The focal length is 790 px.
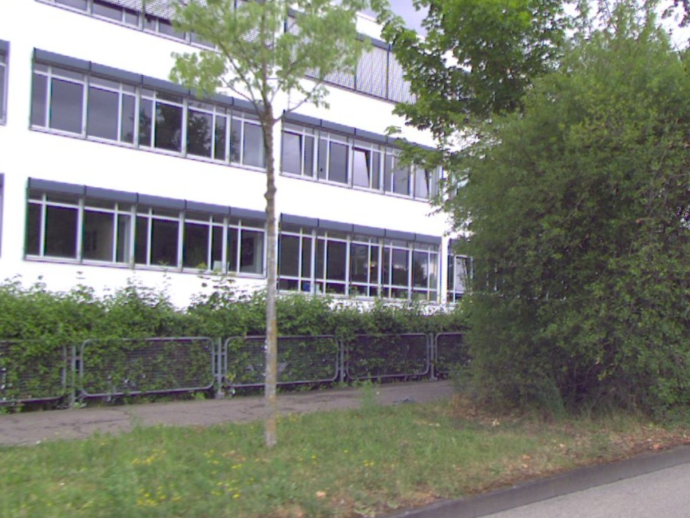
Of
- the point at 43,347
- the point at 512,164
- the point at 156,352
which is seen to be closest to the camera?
the point at 512,164

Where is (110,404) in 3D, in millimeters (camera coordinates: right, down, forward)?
(-3469, 2065, 11651)

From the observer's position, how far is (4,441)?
26.3 ft

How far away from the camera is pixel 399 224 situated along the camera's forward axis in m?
32.5

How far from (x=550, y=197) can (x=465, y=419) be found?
2582 mm

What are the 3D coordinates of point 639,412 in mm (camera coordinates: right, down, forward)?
(3370, 1697, 9000)

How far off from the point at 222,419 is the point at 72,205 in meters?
17.0

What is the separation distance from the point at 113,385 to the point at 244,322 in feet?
7.87

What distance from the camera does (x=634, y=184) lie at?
882cm

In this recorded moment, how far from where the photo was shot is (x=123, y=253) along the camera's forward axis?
25.2m

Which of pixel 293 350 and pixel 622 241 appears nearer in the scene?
pixel 622 241

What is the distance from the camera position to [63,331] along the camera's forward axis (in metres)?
10.9

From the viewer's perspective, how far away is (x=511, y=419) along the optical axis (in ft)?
29.7

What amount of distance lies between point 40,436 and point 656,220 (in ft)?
22.6

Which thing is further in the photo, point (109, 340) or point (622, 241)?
point (109, 340)

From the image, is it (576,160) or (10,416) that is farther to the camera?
(10,416)

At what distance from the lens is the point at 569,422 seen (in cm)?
878

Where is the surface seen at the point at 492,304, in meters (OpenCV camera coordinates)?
(1.75, 0.52, 9.40)

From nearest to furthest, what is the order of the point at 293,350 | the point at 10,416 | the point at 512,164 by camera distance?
the point at 512,164
the point at 10,416
the point at 293,350

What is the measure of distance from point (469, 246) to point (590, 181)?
172 cm

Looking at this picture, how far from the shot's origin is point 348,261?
38.5 m

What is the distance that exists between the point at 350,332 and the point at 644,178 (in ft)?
23.4

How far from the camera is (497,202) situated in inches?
345
